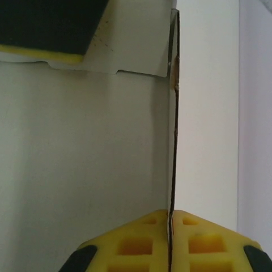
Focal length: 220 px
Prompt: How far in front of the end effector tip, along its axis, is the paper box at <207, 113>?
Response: 0.302 m or so.

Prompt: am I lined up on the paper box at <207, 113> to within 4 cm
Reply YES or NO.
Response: NO.

